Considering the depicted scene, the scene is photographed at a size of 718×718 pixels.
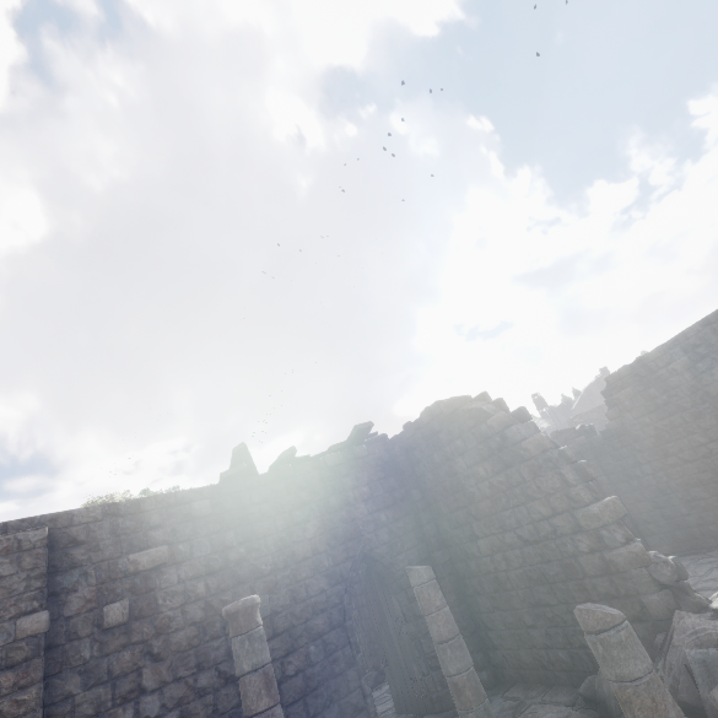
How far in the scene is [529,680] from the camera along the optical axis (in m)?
8.84

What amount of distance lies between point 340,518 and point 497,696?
5455mm

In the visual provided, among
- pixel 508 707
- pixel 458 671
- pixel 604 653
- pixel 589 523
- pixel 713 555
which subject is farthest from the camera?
pixel 713 555

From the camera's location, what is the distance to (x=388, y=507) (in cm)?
1149

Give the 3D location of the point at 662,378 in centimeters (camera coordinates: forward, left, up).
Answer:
(1454, -1141, -82)

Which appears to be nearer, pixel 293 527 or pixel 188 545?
pixel 188 545

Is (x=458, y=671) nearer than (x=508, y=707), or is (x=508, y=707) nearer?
(x=458, y=671)

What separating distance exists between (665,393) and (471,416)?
9661 mm

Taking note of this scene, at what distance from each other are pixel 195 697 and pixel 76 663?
7.35 ft

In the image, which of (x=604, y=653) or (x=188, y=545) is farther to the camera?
(x=188, y=545)

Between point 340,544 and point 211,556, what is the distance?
3.23m

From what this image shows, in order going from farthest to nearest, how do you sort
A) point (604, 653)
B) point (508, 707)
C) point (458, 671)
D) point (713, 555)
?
point (713, 555), point (508, 707), point (458, 671), point (604, 653)

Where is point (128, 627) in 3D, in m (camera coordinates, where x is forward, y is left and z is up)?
(7.57, 4.49, -5.28)

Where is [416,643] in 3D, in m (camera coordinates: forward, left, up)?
(9.81, -1.49, -7.36)

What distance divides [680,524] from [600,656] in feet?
43.7

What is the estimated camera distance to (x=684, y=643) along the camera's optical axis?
19.3 feet

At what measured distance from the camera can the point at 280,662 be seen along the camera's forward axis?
27.2ft

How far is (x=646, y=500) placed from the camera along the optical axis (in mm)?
15105

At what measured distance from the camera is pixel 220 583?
28.4 feet

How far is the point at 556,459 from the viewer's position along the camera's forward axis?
831 centimetres

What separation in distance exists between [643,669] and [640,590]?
3.07 meters

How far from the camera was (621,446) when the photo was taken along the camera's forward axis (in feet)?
52.1

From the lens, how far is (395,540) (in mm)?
10990
